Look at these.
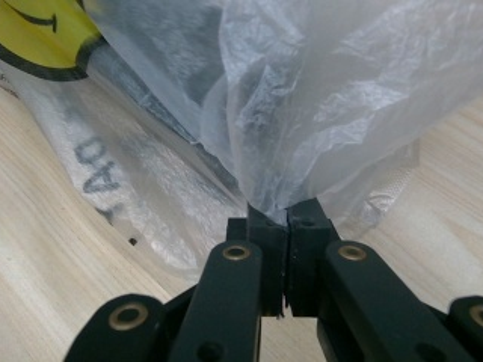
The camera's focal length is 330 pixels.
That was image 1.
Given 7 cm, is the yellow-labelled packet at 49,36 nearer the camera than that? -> no
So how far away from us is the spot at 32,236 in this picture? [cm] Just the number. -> 16.2
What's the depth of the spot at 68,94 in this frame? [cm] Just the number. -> 16.8
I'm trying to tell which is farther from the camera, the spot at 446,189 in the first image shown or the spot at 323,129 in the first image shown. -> spot at 446,189 in the first image shown
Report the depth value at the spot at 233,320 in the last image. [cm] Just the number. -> 5.2
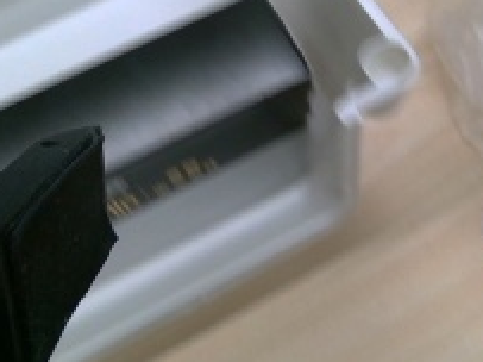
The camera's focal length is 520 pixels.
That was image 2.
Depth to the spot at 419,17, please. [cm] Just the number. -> 26.6
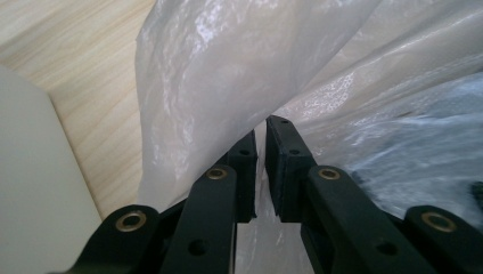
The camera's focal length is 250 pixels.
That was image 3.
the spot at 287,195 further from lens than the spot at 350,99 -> no
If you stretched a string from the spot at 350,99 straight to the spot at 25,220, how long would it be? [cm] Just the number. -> 14.9
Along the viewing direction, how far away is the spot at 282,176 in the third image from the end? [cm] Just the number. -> 9.6
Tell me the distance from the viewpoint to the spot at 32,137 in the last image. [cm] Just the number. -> 11.9
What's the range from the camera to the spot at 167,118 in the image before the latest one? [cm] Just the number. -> 20.1
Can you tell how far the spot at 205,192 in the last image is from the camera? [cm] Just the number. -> 6.8
